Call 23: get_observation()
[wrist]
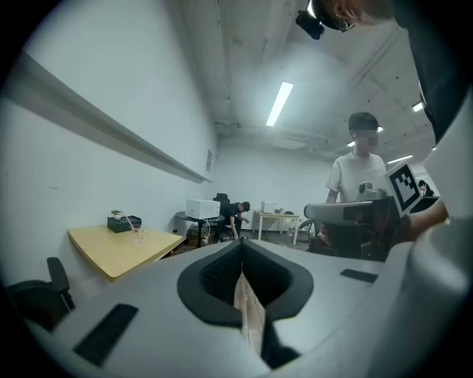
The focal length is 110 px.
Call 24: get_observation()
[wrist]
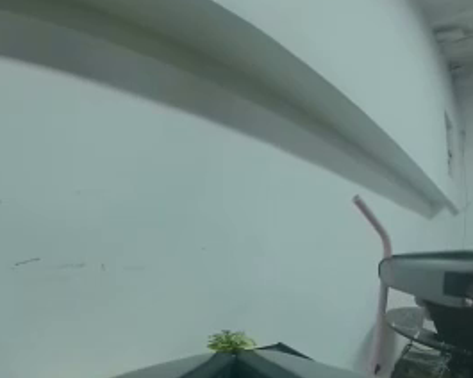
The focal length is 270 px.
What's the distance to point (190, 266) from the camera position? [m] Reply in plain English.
0.56m from the camera.

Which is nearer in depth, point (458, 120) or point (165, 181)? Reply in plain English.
Point (165, 181) is closest.

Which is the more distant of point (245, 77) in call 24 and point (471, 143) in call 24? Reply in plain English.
That's point (471, 143) in call 24.

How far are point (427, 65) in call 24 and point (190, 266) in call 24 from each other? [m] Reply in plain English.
It's about 2.04m.

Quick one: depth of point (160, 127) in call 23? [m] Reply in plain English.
I'd estimate 0.93m.

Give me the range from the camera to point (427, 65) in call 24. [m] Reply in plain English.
I'd say 1.60m.

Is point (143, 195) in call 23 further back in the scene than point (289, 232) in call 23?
no

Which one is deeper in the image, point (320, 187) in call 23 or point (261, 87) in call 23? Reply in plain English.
Point (320, 187) in call 23 is farther.

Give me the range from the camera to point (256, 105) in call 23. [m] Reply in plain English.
I'd say 2.15m.

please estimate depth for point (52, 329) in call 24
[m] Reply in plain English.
About 0.37m from the camera.

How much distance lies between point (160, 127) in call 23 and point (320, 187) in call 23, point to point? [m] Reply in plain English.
~4.66m

